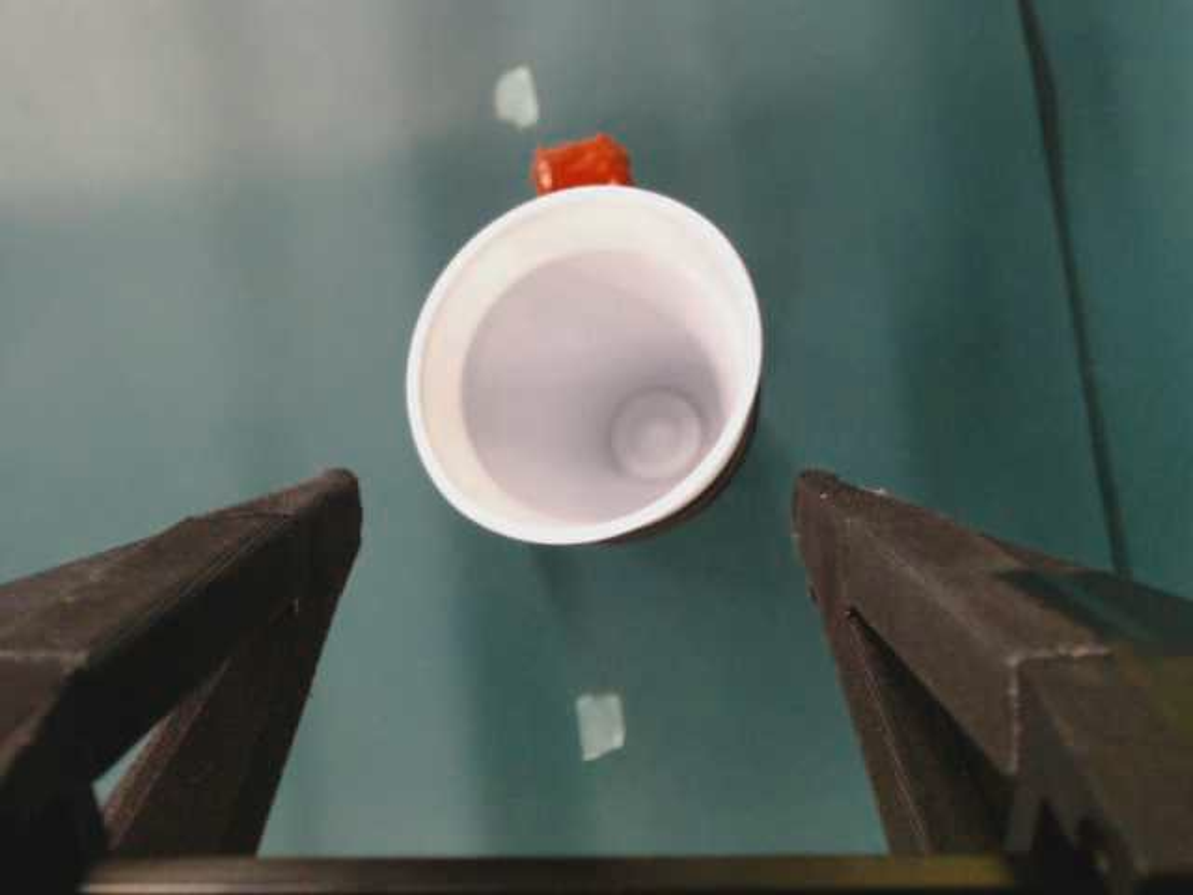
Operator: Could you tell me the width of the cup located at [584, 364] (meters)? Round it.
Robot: 0.07 m
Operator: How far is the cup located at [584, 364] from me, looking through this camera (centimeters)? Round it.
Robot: 30 cm
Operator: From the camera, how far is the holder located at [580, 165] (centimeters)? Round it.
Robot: 27 cm
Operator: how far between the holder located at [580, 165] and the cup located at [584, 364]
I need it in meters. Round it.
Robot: 0.05 m
